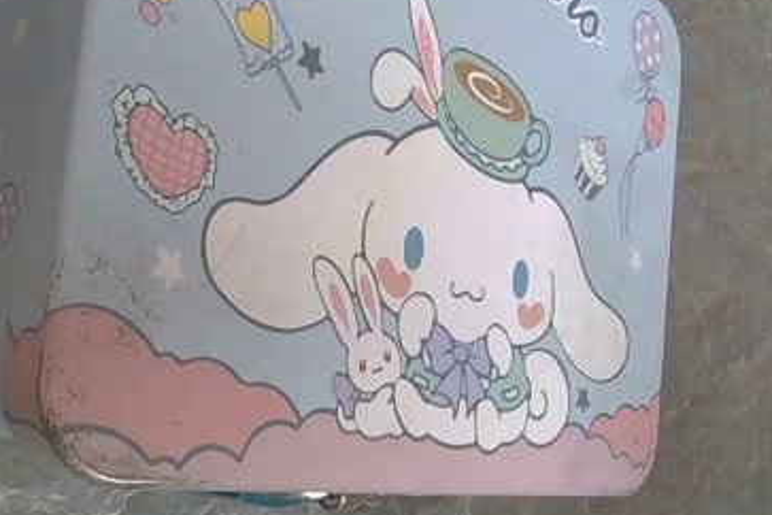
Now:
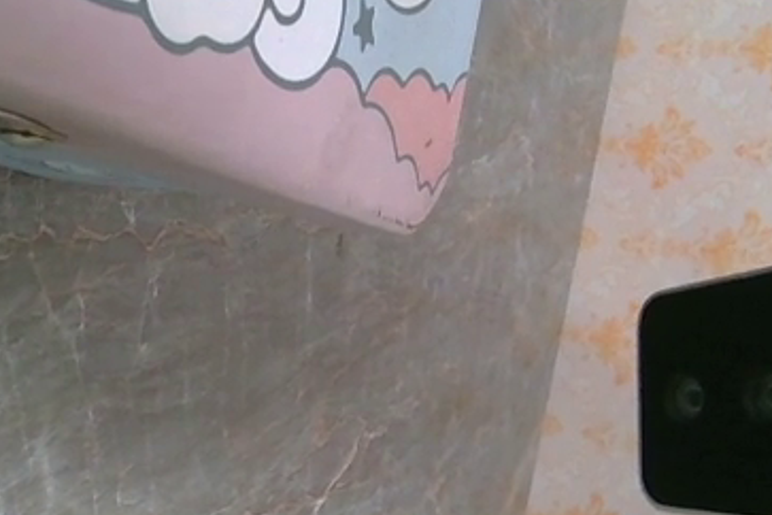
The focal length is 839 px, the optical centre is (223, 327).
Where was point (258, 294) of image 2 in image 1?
[543, 506]
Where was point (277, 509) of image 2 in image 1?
out of view
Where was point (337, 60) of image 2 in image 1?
[569, 423]
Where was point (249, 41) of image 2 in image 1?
[522, 435]
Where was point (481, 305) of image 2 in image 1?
[763, 488]
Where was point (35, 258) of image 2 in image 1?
[394, 502]
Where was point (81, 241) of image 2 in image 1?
hidden
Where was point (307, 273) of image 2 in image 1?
hidden
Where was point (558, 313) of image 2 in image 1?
out of view
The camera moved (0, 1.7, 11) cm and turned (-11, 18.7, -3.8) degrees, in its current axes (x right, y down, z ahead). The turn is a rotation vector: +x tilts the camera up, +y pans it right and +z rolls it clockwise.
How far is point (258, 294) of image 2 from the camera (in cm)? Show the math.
Same point in image 1: (543, 506)
Lens distortion: small
Corrected for the turn = (543, 506) rotated by (11, -18.7, 3.8) degrees = (245, 345)
Disparity in y = 345 - 294 = 51 px
Pixels from centre = 345 - 327 = 18 px
Depth = (focal length * move down - pixels from centre * move ahead) / disparity = (839 * 1.7 - 18 * 11) / 51 = (1426.3 - 198) / 51 = 1228.3 / 51 = 24.1 cm
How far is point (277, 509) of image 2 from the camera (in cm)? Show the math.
Same point in image 1: out of view, so can't triangulate
Depth by eye ~ 26.7 cm
